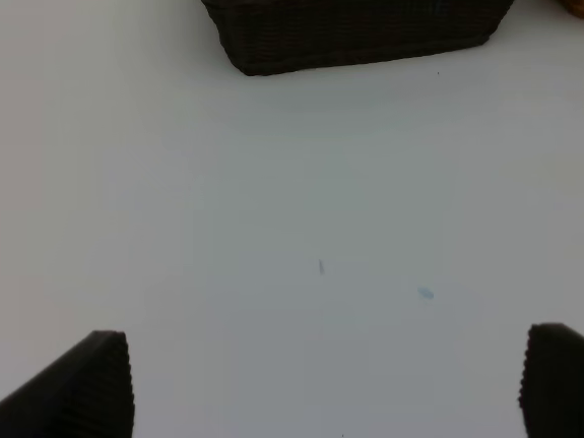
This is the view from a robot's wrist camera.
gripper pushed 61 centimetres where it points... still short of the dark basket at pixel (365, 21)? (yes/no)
No

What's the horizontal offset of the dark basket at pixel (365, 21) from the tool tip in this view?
Something like 4.3 centimetres right.

